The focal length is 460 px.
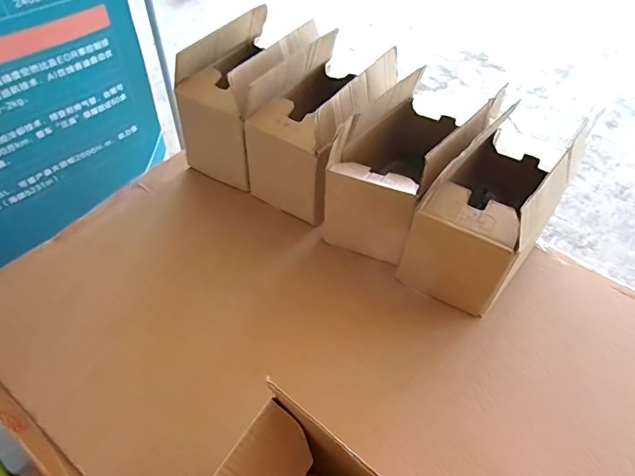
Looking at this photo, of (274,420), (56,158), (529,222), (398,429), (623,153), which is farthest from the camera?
(623,153)

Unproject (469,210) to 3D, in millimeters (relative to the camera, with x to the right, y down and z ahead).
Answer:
(191, -35, 576)

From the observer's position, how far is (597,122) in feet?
7.29

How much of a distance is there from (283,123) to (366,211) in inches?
7.27

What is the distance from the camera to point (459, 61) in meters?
2.50

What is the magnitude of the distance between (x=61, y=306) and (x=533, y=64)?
2.64 metres

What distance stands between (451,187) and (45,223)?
0.87m

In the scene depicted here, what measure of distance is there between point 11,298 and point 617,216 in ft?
6.69

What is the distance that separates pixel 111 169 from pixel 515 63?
2278mm

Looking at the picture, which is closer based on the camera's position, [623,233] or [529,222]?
[529,222]

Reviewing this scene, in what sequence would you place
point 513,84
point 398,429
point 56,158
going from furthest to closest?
point 513,84, point 56,158, point 398,429

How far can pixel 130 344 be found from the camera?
0.65 metres

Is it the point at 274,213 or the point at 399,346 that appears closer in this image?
the point at 399,346

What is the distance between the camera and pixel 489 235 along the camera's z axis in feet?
1.82

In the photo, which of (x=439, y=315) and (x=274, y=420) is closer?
(x=274, y=420)

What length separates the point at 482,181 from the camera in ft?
2.35

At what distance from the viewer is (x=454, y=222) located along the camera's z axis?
57.1 cm

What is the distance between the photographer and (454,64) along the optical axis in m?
2.49

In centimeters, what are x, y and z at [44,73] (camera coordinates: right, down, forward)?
(-49.4, -29.7, 84.1)

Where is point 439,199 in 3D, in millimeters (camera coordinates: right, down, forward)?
(156, -50, 586)

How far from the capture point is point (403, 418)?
0.59m

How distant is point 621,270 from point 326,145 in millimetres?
1556

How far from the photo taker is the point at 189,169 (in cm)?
82.9
